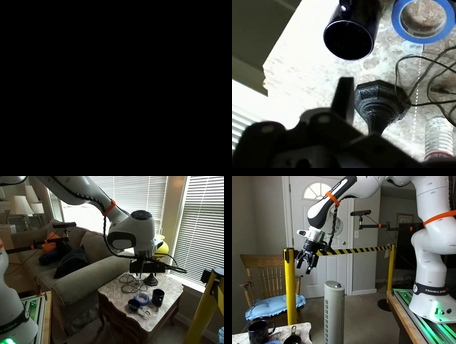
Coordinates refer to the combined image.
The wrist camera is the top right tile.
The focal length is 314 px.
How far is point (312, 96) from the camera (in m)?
0.758
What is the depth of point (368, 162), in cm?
8.6
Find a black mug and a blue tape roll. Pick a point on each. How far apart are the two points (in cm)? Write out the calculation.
Black mug: pixel (367, 7), depth ≈ 51.4 cm
Blue tape roll: pixel (398, 18), depth ≈ 53.8 cm
Gap across the image ≈ 5.4 cm
Depth gap = 53.8 − 51.4 = 2.4 cm
Total distance = √(gap across the image² + depth gap²) = √(5.4² + 2.4²) = 5.9 cm
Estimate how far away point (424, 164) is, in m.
0.091
